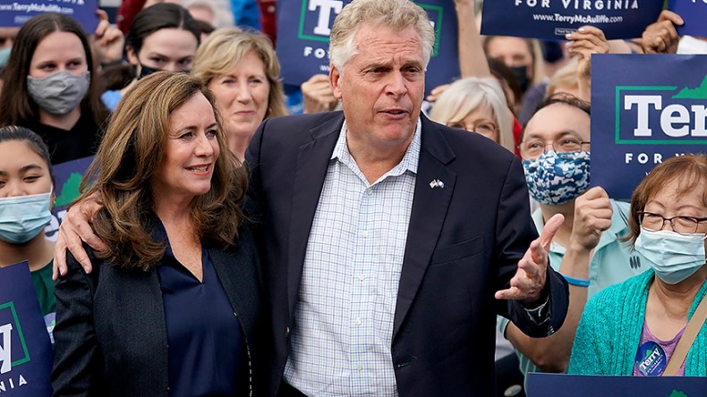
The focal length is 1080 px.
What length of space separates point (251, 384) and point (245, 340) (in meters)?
0.18

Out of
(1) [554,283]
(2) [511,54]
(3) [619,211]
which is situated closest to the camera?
(1) [554,283]

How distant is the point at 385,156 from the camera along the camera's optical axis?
4156 mm

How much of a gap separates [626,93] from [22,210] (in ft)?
9.30

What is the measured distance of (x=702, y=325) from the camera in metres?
4.07

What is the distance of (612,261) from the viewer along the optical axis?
5.04 m

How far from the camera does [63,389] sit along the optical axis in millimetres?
4034

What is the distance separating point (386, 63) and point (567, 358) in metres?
1.56

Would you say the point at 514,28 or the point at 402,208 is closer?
the point at 402,208

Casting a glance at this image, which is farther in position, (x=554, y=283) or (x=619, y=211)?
(x=619, y=211)

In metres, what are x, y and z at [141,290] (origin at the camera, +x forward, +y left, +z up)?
(4.00, 0.78, -0.34)

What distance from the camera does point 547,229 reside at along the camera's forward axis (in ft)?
12.0

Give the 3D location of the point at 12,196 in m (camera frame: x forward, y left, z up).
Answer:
(5.18, 1.62, 0.01)

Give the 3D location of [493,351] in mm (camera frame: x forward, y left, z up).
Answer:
(4174, -541, -592)

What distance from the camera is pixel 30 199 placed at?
16.9ft

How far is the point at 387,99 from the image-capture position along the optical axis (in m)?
3.95

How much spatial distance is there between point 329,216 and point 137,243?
73 cm

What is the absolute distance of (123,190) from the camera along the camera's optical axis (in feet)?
13.5

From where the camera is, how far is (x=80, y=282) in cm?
400

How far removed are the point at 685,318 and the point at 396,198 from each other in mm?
1205

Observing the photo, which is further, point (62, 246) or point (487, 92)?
point (487, 92)

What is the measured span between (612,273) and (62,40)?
11.1 ft

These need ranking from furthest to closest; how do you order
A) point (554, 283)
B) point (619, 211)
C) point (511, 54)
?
point (511, 54) > point (619, 211) > point (554, 283)
